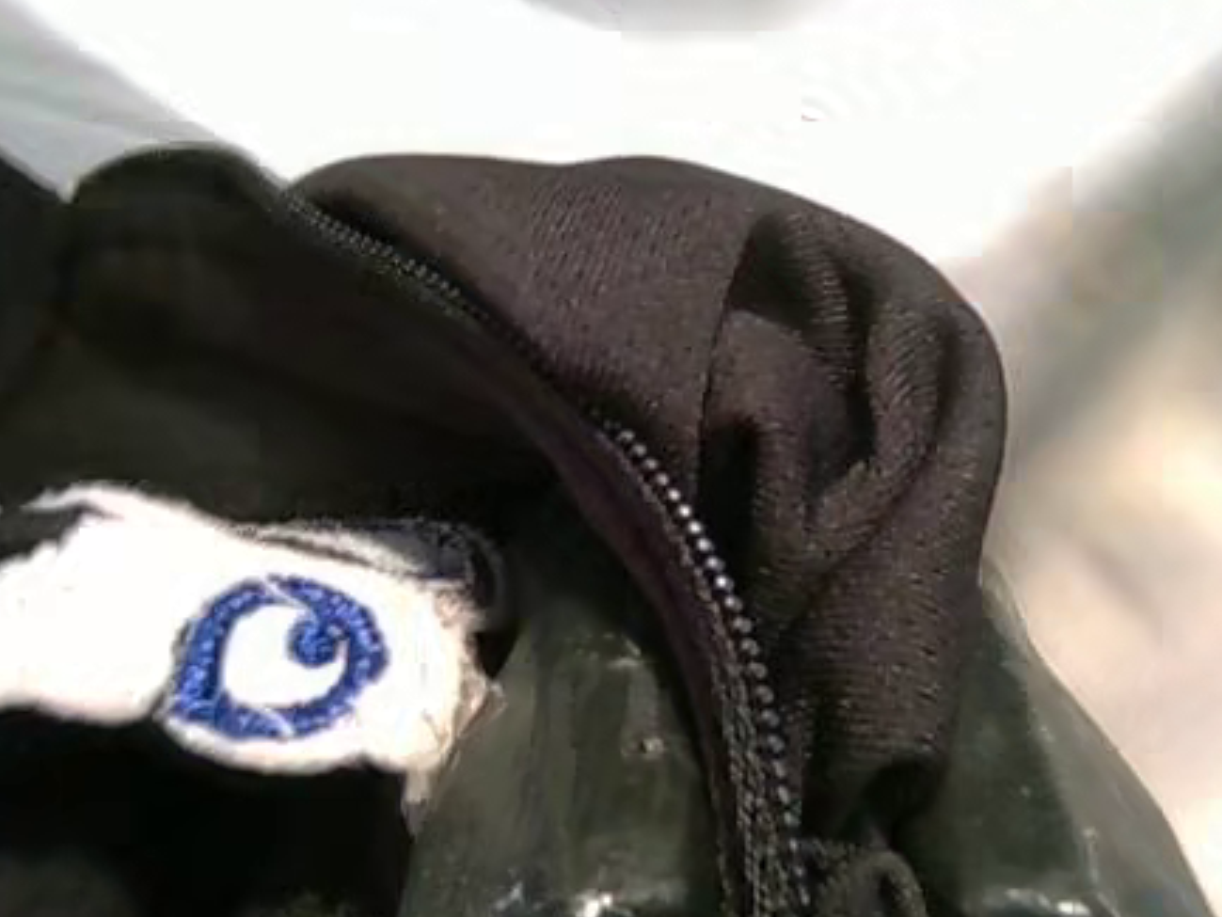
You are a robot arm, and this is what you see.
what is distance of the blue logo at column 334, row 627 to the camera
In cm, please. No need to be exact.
8cm
